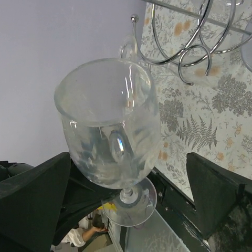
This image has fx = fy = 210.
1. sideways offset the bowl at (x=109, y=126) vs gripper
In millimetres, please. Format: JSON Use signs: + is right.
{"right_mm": -10}
